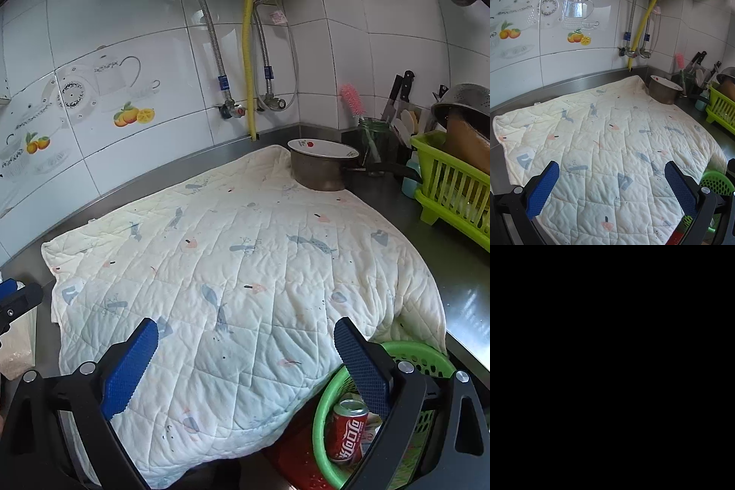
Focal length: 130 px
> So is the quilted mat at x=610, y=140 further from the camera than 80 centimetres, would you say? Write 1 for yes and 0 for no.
0
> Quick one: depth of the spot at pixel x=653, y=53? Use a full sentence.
The camera sees the spot at pixel x=653, y=53 at a depth of 70.9 centimetres.
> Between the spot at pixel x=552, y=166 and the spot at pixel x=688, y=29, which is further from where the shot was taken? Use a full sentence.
Looking at the spot at pixel x=688, y=29 and the spot at pixel x=552, y=166, the one further back is the spot at pixel x=688, y=29.
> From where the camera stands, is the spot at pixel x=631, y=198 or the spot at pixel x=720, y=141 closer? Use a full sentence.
Depth-wise, of the spot at pixel x=631, y=198 and the spot at pixel x=720, y=141, the nearer is the spot at pixel x=631, y=198.
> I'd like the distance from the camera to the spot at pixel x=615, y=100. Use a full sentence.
From the viewpoint of this photo, the spot at pixel x=615, y=100 is 58.1 centimetres away.
